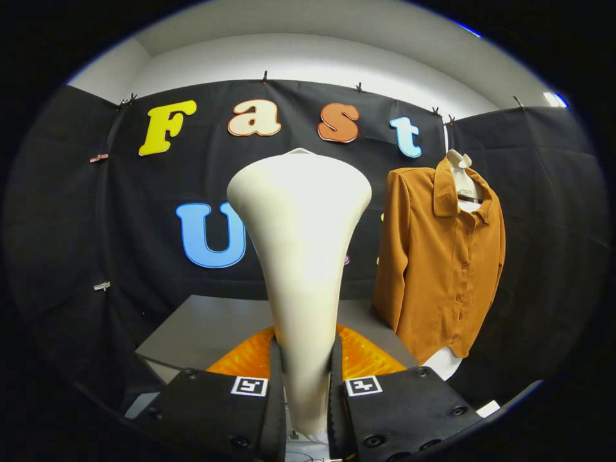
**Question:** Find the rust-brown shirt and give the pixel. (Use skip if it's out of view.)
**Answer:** <441, 256>

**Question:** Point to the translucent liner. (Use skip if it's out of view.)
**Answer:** skip

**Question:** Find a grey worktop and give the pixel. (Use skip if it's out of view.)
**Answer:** <207, 327>

